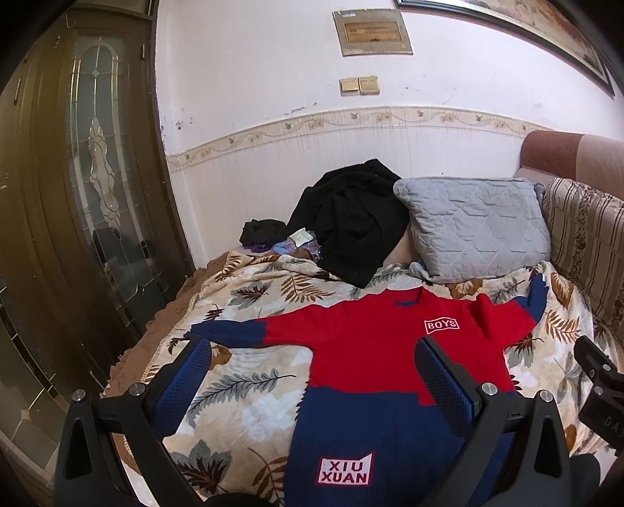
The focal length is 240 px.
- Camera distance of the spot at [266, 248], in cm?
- 97.5 centimeters
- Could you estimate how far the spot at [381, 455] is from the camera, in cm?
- 25.5 centimeters
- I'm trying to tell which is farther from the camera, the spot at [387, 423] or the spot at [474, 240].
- the spot at [474, 240]
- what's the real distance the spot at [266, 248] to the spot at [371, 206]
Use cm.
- 45.1 centimeters
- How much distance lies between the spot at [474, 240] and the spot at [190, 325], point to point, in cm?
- 86.6 centimeters
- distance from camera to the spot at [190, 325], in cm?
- 61.1 centimeters
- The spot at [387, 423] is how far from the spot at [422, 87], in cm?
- 117.8 centimeters
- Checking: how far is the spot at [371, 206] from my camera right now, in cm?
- 80.4 centimeters
